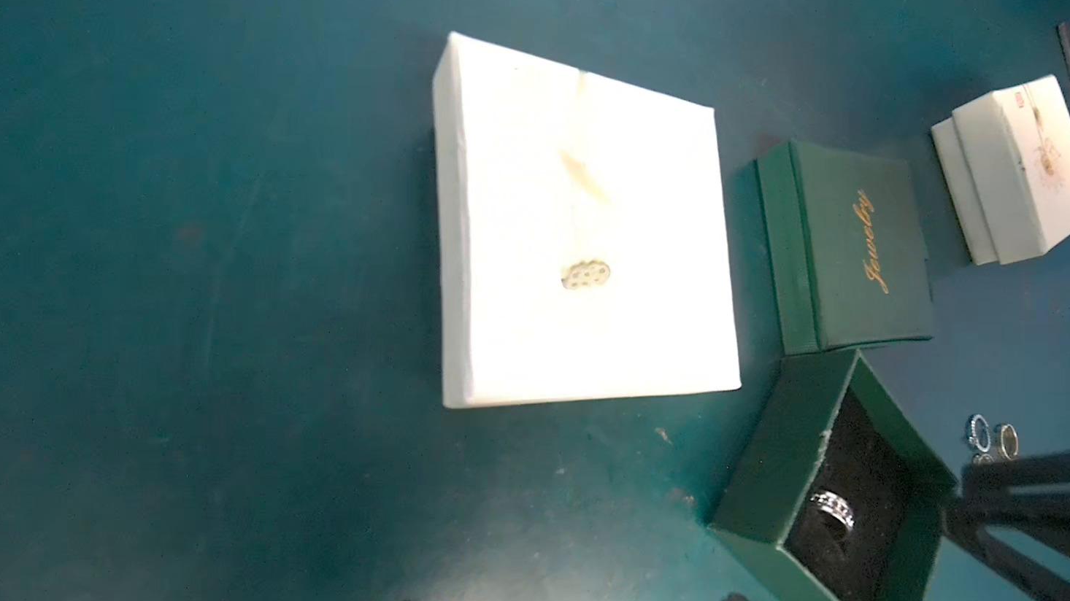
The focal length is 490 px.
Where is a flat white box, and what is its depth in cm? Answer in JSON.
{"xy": [585, 226], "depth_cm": 13.1}
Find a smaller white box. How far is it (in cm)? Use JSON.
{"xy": [1017, 173], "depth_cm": 26.0}
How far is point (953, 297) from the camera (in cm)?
27.7
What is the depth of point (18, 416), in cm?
10.4
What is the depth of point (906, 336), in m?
0.21
